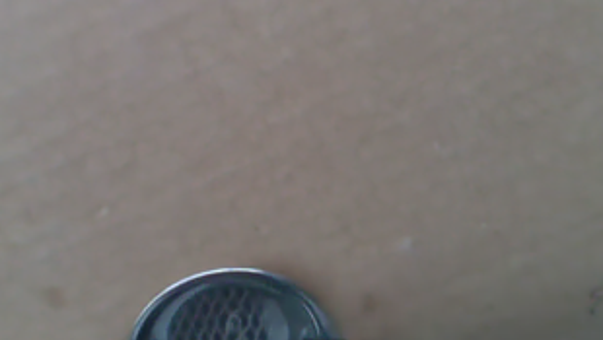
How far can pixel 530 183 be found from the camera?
0.259m

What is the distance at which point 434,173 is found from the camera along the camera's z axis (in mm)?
253

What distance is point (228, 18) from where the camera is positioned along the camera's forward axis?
223mm

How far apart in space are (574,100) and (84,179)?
13.7 cm

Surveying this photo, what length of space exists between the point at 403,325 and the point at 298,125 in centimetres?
7.8

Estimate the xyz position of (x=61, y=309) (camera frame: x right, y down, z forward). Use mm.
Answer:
(-71, 41, 258)

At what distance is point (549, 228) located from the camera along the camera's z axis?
0.267 m

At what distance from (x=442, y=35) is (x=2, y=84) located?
11.6 centimetres

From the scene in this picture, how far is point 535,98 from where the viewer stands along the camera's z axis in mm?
246

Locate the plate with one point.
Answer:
(230, 321)

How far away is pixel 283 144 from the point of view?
0.242 metres

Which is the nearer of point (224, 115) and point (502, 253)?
point (224, 115)

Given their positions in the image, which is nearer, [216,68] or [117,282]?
[216,68]

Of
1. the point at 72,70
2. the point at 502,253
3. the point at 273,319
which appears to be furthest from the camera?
the point at 502,253

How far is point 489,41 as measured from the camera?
0.775ft

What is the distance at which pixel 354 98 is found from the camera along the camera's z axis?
0.238m

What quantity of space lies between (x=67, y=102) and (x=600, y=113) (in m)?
0.147

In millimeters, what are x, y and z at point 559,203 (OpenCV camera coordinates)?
(75, 9, 264)
